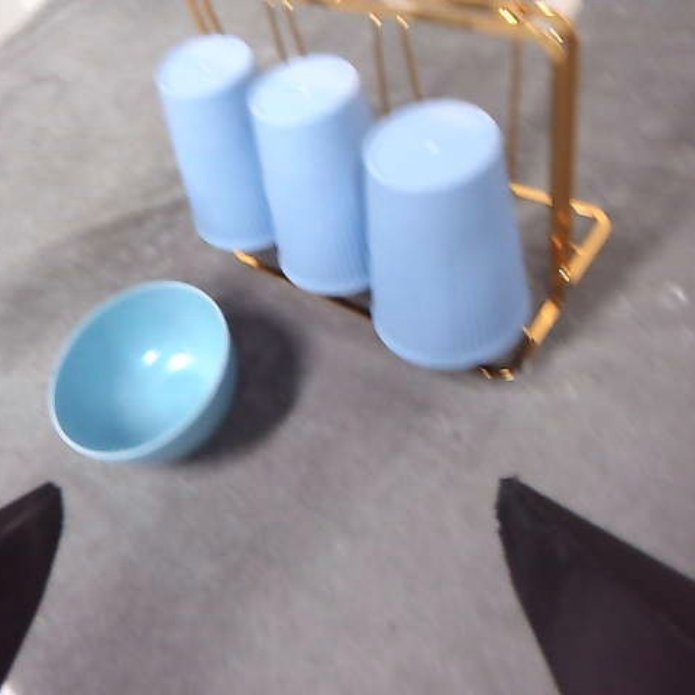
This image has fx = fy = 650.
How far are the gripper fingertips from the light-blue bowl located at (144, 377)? 33 centimeters
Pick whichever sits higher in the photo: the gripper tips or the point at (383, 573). The gripper tips
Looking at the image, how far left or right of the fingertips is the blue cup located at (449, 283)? Right 8 centimeters
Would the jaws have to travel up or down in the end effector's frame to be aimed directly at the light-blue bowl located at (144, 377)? Down
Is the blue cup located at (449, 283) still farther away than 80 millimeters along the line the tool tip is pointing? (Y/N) Y
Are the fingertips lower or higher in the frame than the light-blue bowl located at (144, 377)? Lower
